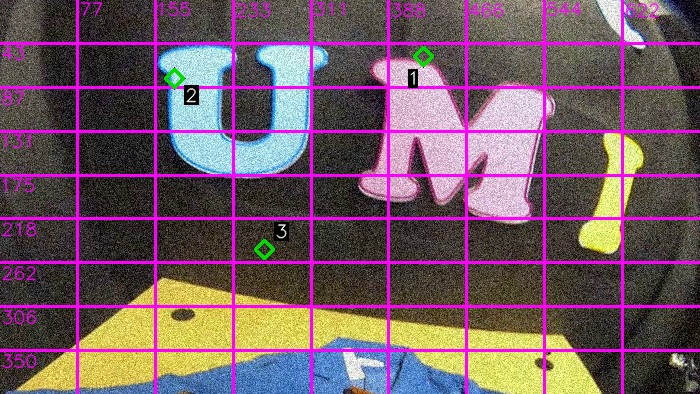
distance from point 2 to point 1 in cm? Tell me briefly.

49.4cm or so.

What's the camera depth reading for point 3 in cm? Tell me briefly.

Maybe 71.4cm.

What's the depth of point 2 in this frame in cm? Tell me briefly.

Somewhere near 59.4cm.

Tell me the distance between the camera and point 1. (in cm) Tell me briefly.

Somewhere near 58.6cm.

